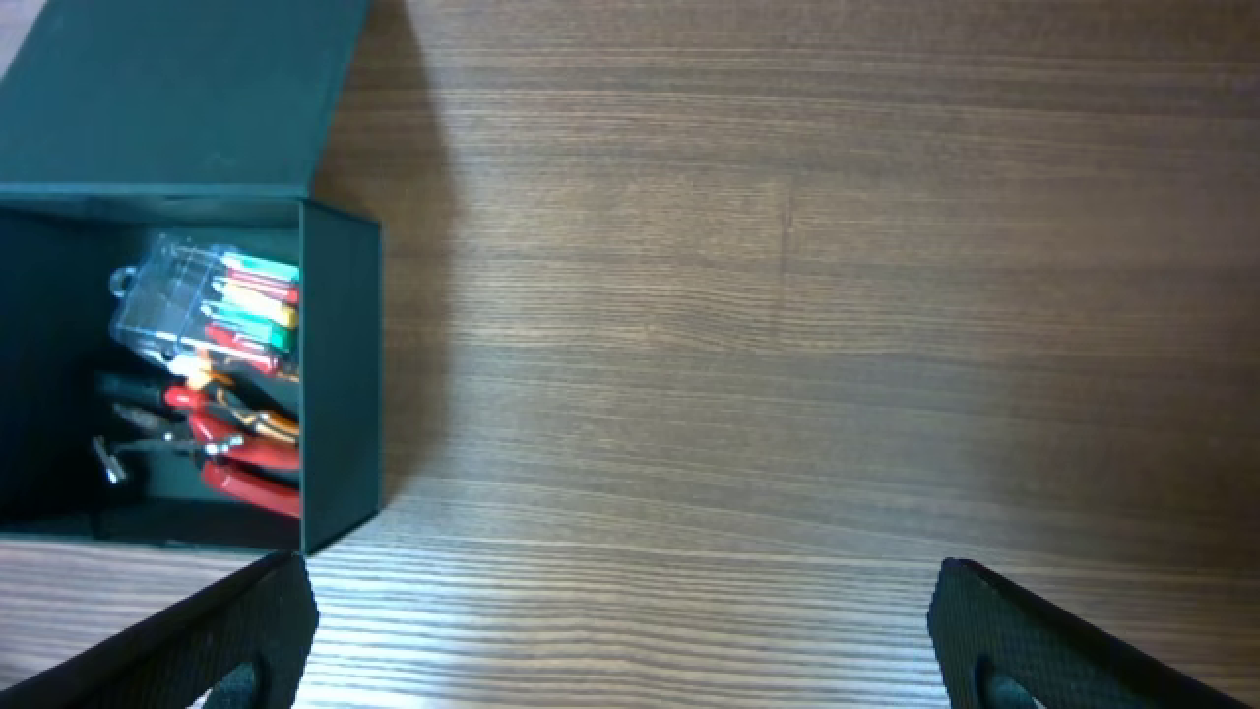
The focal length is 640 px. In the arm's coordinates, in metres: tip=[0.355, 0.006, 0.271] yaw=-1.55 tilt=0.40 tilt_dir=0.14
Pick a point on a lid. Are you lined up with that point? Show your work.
Lid: pixel (168, 97)
Where the gripper would land: (651, 395)
Error right in the picture ≈ -0.257 m
Error up in the picture ≈ 0.161 m
Picture right, in the arm's axes = (cos(yaw), sin(yaw)) = (cos(-1.55), sin(-1.55)) = (0.021, -1.000)
Picture up, in the arm's axes = (-sin(yaw), cos(yaw)) = (1.000, 0.021)
Move = error right * picture right + error up * picture up = -0.257 * (0.021, -1.000) + 0.161 * (1.000, 0.021) = (0.156, 0.260) m
Goal = tip + move = (0.355, 0.006) + (0.156, 0.260) = (0.511, 0.266) m
Length of the move = sqrt(0.156^2 + 0.260^2) = 0.303 m
Lined up (within 0.02 m)? 0.303 >= 0.02, so no
